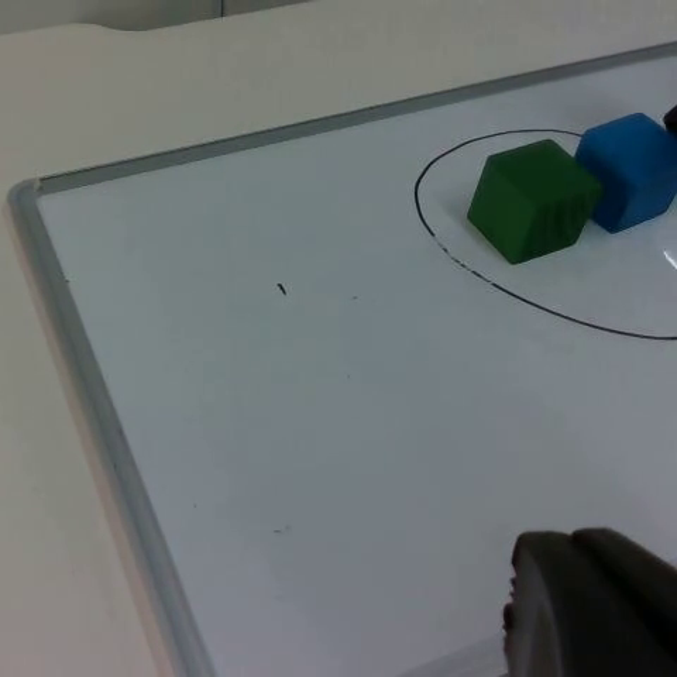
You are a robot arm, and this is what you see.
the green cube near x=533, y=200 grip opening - 77 millimetres
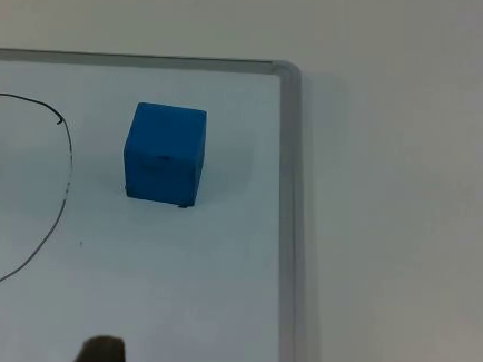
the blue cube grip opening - 53 millimetres
